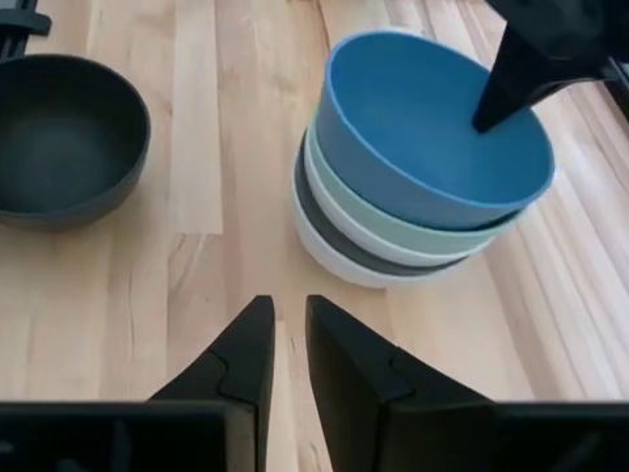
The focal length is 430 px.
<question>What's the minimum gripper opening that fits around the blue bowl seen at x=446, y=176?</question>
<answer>145 millimeters</answer>
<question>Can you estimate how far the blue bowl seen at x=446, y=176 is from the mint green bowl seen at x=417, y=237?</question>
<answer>100 millimeters</answer>
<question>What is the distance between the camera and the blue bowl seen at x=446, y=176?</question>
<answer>319 millimeters</answer>
